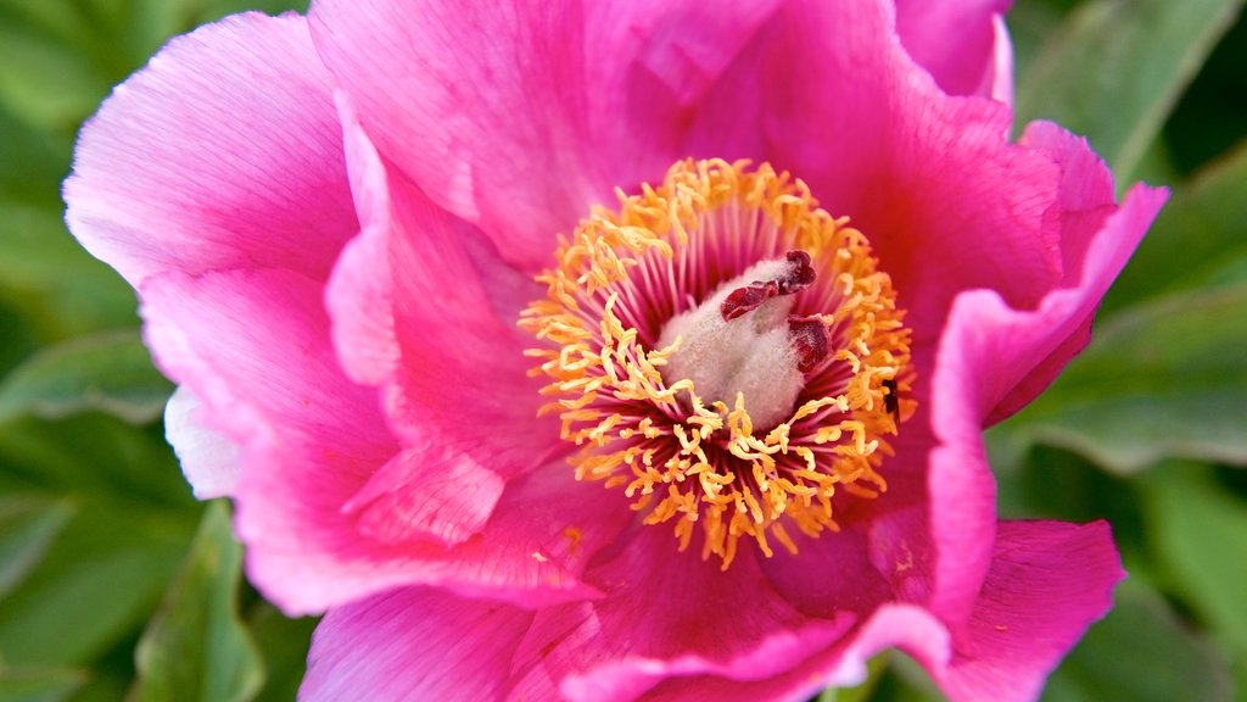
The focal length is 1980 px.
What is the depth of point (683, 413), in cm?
21.2
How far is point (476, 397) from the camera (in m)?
0.212
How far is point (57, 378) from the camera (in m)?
0.232
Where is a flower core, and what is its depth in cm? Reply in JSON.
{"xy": [726, 355], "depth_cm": 20.8}
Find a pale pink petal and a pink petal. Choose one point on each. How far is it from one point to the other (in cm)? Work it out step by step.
Pale pink petal: at (435, 321), depth ≈ 20.7 cm
Pink petal: at (471, 566), depth ≈ 18.7 cm
Difference in the image plane ≈ 2.4 cm
Depth difference = 20.7 − 18.7 = 2.0 cm
Distance = √(difference in the image plane² + depth difference²) = √(2.4² + 2.0²) = 3.1 cm
